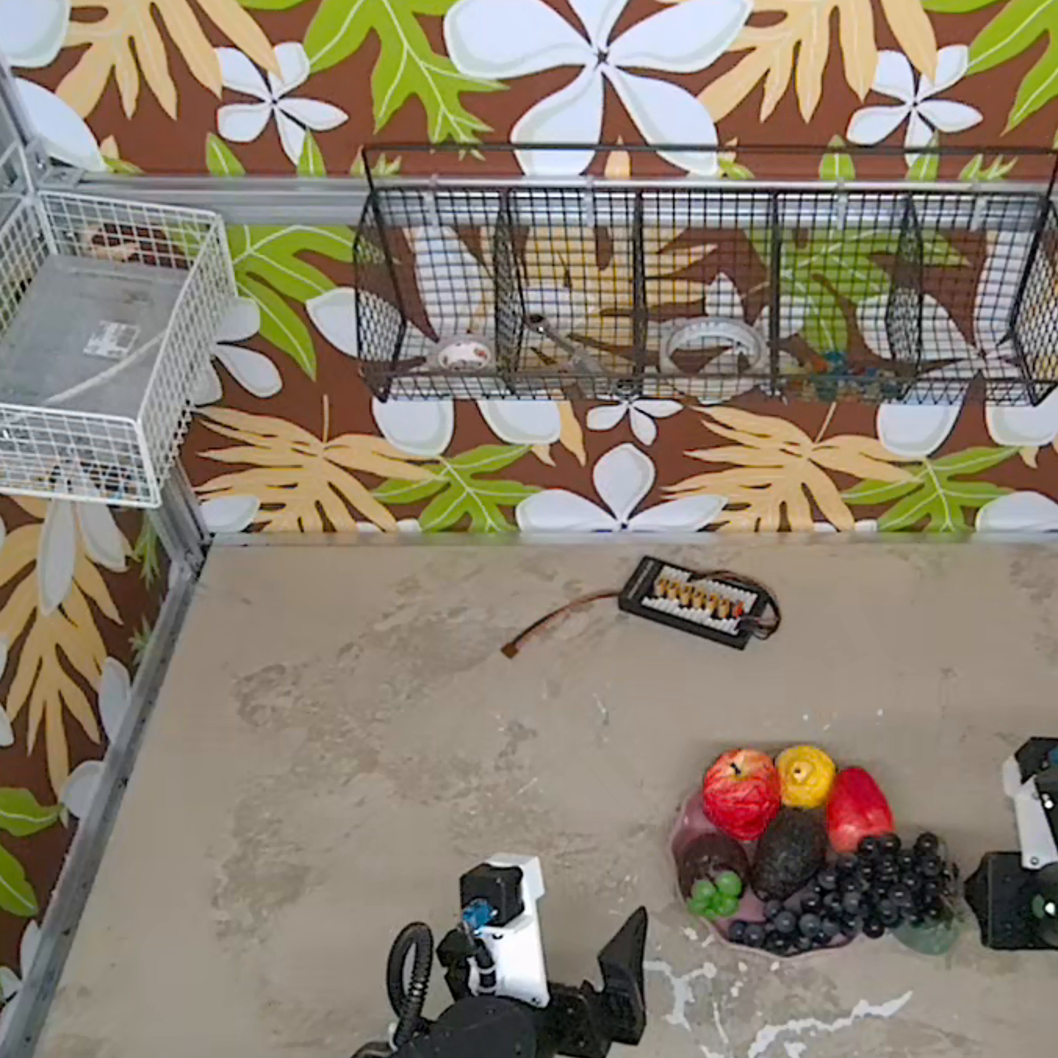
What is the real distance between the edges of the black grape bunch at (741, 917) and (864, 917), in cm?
10.0
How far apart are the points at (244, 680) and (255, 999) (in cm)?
32.8
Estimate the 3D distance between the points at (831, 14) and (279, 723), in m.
0.76
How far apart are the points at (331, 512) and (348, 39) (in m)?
0.51
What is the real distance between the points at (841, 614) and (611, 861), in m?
0.36
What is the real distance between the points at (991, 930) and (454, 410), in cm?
71.1
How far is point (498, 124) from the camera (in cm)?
90.8
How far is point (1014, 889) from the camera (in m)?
0.79
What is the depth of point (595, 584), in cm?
119.3
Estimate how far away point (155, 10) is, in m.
0.84
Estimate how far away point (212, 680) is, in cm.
111.3
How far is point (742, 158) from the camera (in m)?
0.94
